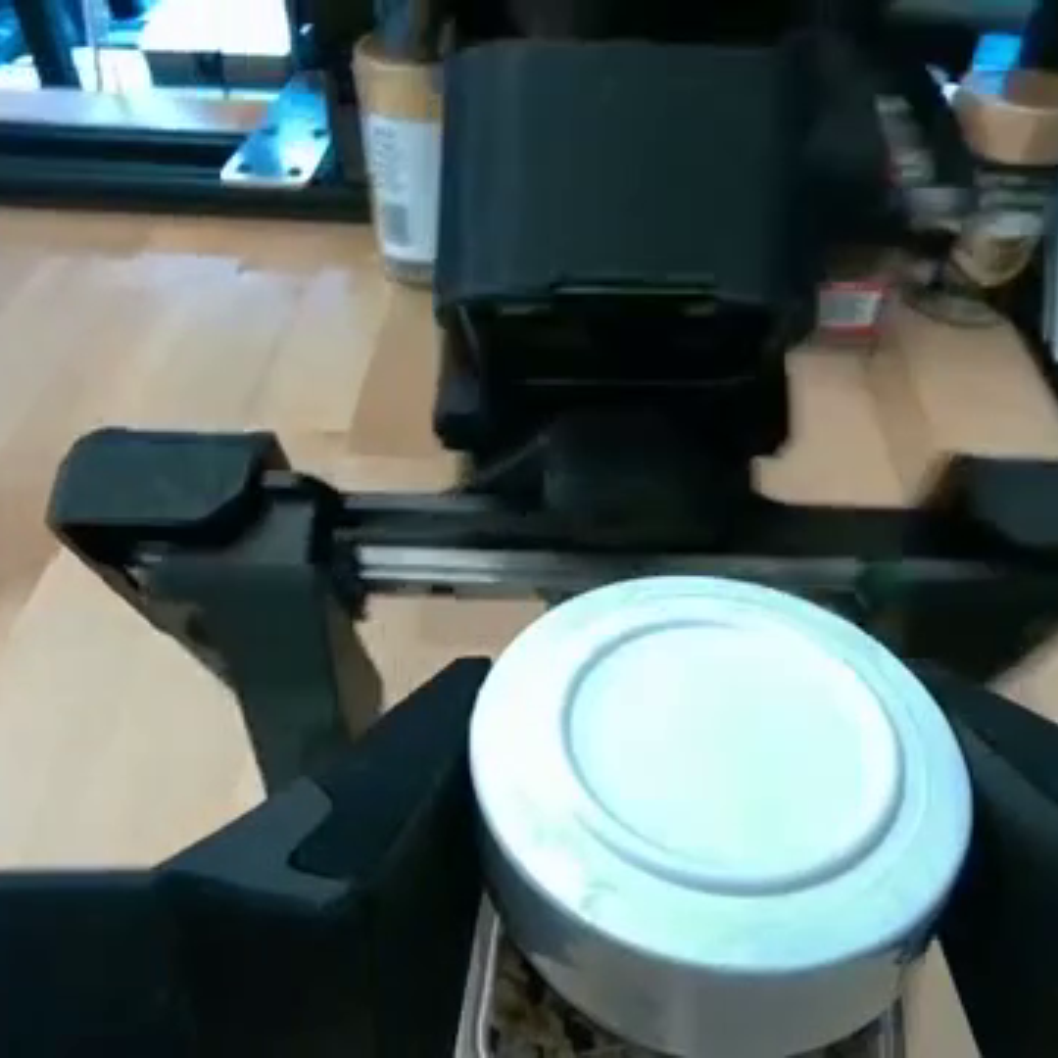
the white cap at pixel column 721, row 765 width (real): 4.3 cm.
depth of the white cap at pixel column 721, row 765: 8.2 cm.
